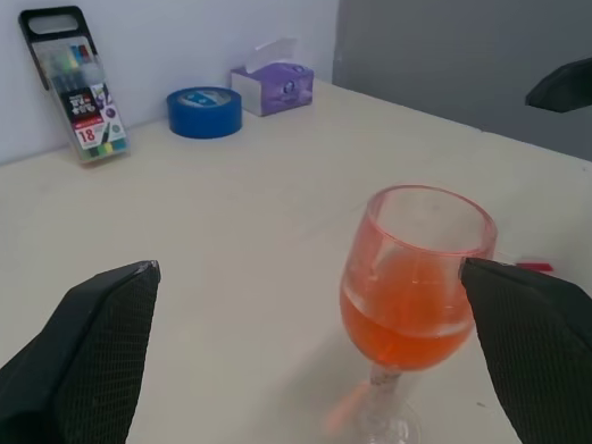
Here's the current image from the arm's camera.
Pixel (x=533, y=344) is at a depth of 7.9 cm.
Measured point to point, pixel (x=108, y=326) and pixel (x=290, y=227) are 42.6 cm apart.
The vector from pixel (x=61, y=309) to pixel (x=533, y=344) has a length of 8.0 cm.
